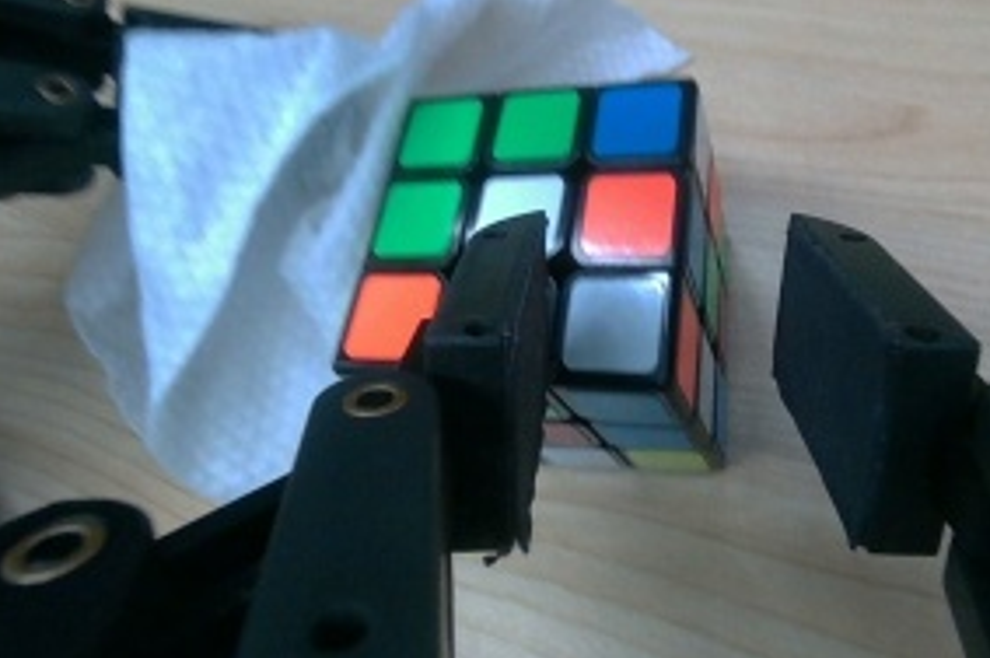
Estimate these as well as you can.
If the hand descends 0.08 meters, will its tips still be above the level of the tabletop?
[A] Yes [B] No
B
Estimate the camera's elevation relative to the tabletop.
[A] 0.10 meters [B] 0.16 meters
B
